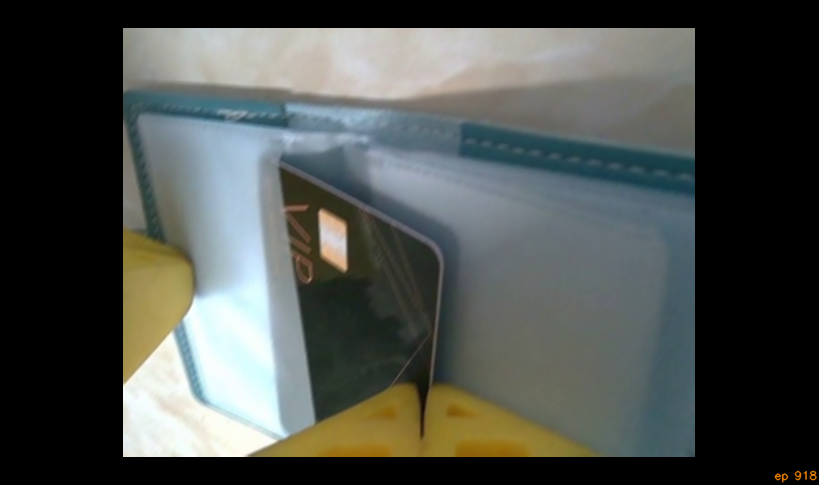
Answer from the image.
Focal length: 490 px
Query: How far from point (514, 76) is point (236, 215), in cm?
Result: 8.0
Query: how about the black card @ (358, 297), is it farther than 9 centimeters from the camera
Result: yes
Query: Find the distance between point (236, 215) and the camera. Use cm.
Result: 12.5
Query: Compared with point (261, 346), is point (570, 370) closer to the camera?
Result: yes
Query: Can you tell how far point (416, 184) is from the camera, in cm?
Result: 9.5
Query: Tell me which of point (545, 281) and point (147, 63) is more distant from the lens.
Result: point (147, 63)
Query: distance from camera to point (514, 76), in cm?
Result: 7.9
